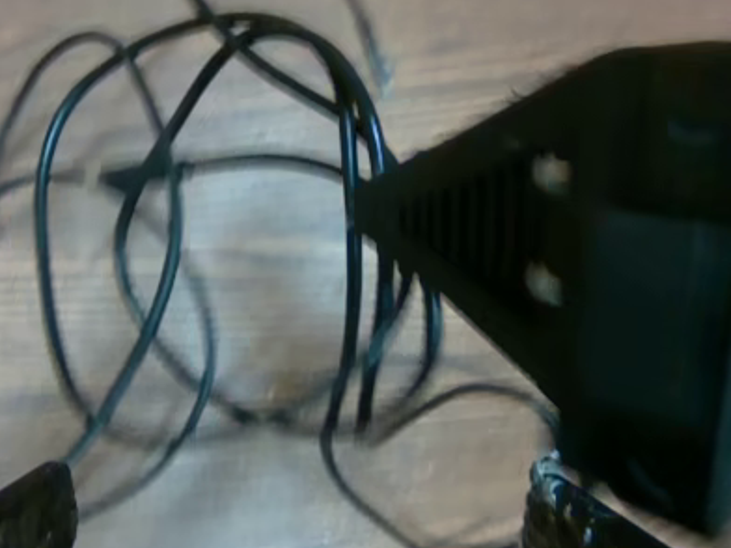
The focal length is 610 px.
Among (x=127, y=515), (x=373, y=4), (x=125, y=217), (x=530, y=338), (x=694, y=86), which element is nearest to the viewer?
(x=694, y=86)

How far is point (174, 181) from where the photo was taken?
316mm

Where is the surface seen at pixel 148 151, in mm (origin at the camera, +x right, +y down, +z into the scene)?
(-116, -65, 314)

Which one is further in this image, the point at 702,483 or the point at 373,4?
the point at 373,4

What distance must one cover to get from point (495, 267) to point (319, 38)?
0.275 meters

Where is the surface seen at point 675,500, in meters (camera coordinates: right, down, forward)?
(0.039, 0.029, 0.080)

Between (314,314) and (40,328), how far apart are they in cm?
13.9

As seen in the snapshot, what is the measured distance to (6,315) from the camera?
278 mm

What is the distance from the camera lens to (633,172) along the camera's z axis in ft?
0.263

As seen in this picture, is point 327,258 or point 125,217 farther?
point 327,258

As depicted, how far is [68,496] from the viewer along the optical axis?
89 millimetres

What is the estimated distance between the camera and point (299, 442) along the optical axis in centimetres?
31.3

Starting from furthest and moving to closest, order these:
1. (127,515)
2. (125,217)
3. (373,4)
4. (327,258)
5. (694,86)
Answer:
(373,4) → (327,258) → (125,217) → (127,515) → (694,86)

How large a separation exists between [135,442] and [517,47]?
0.331 m

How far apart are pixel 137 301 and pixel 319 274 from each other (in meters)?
0.098

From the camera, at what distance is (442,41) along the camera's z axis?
385 millimetres

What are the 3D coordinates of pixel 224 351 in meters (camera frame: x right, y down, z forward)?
(-0.073, 0.040, 0.309)

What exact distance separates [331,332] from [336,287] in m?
0.025

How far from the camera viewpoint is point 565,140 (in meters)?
0.098

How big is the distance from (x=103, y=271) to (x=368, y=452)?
16.8 cm

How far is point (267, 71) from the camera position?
344mm

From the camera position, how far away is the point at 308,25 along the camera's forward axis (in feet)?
1.171

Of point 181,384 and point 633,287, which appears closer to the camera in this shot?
point 633,287
